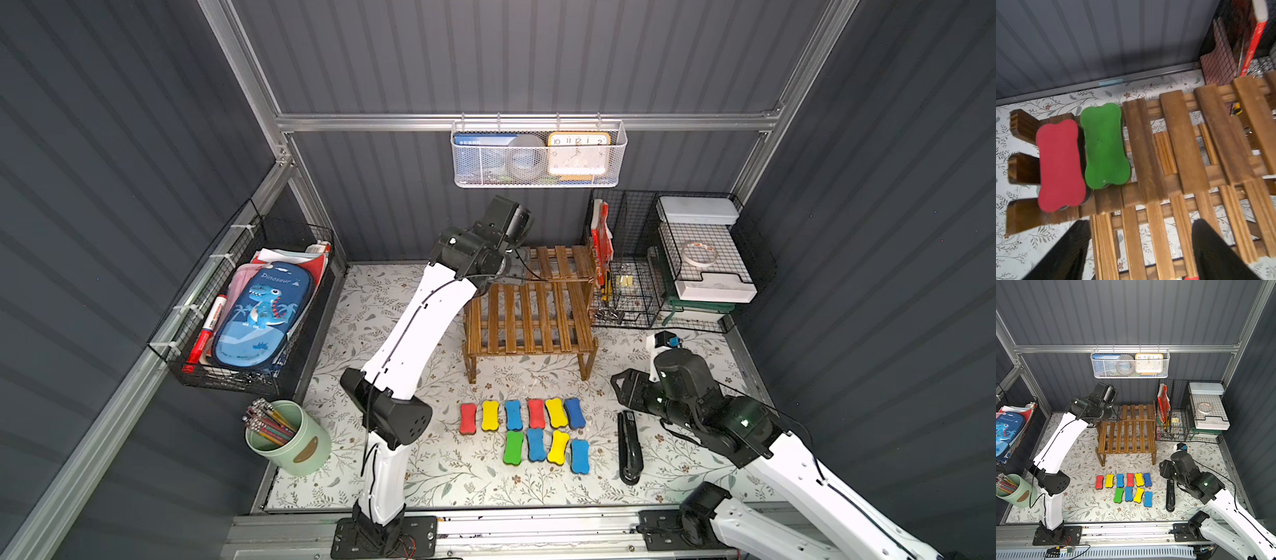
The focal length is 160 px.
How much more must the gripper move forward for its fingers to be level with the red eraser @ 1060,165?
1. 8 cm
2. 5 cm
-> 2.
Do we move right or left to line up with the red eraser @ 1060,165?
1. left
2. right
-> 1.
